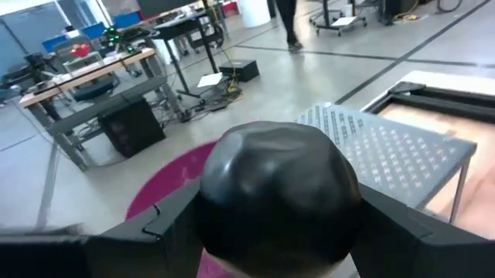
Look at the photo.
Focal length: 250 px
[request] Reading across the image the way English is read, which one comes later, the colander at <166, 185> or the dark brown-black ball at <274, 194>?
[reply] The dark brown-black ball.
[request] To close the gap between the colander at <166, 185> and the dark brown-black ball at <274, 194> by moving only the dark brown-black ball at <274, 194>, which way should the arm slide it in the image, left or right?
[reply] Left.
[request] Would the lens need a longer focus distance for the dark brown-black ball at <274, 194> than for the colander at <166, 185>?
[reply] No.
